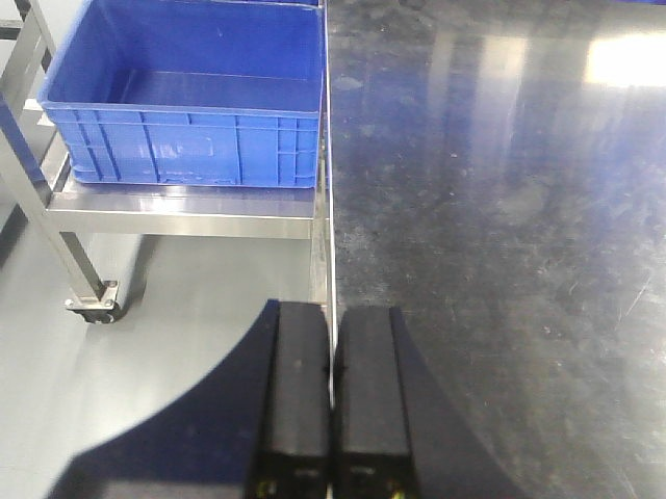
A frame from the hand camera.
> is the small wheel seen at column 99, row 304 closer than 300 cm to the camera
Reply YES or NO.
YES.
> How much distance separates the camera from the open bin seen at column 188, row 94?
Around 106.4 cm.
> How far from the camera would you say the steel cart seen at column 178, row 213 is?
Approximately 84.7 cm.
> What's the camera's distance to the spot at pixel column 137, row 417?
103.1 cm, roughly.
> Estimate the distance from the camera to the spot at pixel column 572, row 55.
The spot at pixel column 572, row 55 sits about 45.3 cm away.
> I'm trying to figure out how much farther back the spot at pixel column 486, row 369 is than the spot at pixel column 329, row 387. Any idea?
It's 16.6 cm deeper.
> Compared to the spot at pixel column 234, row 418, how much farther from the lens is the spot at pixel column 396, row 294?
The gap is 20.8 cm.
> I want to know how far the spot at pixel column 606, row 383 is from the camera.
The camera is 26.1 cm from the spot at pixel column 606, row 383.
